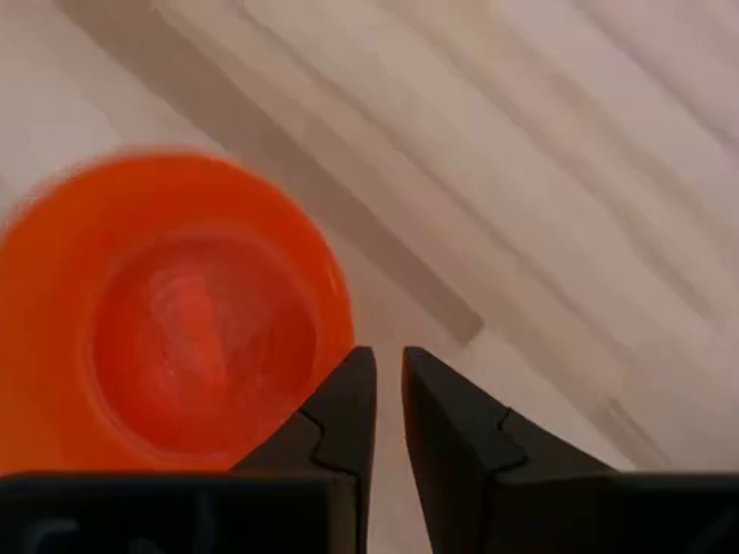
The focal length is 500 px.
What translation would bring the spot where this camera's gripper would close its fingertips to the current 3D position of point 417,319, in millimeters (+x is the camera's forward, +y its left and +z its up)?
(82, -12, 3)

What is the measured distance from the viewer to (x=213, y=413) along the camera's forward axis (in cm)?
18.5

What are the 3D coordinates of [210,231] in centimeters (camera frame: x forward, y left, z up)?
(18.4, 6.0, 1.7)

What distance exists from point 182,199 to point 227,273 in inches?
1.25

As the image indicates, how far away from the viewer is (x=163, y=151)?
0.638 feet

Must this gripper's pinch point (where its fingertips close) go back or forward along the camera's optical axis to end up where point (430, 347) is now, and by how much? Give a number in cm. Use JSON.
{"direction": "forward", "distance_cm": 8.2}

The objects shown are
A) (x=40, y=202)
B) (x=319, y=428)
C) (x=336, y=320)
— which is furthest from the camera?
(x=336, y=320)

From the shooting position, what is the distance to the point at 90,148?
195mm

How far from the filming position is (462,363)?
19.3 centimetres

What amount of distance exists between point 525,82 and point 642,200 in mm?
64

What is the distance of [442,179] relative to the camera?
0.636ft

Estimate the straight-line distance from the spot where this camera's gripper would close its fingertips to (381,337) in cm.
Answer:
7.9

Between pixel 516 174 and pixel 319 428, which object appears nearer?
pixel 319 428

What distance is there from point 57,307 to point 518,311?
167 millimetres

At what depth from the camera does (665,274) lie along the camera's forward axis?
0.201 metres

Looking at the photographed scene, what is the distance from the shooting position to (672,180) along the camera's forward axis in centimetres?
19.8

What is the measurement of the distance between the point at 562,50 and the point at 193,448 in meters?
0.209

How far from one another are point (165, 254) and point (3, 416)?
7.3 cm

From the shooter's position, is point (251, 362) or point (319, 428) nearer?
point (319, 428)

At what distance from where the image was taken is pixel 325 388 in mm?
84

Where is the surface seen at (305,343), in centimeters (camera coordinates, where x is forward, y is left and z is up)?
(18.7, 2.4, -2.5)

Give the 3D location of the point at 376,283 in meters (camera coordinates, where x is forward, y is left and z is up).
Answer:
(0.191, -0.002, -0.003)

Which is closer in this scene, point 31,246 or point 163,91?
point 31,246

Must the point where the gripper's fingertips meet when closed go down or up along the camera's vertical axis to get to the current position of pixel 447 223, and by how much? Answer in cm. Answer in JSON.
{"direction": "up", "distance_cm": 4.0}

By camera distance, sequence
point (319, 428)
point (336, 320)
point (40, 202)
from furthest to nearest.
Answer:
point (336, 320) > point (40, 202) > point (319, 428)

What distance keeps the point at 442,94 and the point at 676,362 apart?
140 millimetres

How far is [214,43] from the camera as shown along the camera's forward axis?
19.9 centimetres
